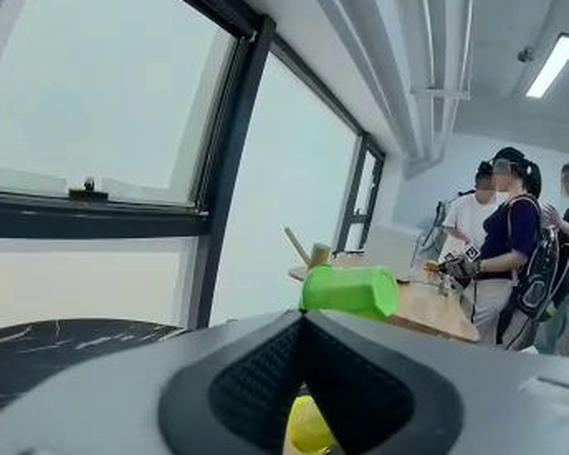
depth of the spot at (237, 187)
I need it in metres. 1.152
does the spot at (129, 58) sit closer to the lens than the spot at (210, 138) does Yes.
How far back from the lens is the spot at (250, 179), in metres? 1.214
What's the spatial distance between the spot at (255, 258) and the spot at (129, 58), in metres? 1.133
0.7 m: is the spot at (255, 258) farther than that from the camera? Yes.
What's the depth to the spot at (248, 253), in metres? 1.378
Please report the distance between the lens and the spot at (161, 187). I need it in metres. 0.862
